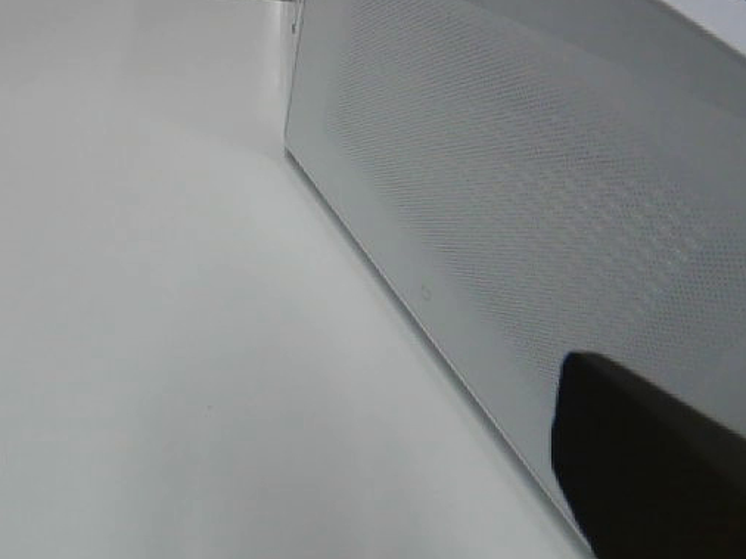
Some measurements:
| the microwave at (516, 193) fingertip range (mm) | 233 |
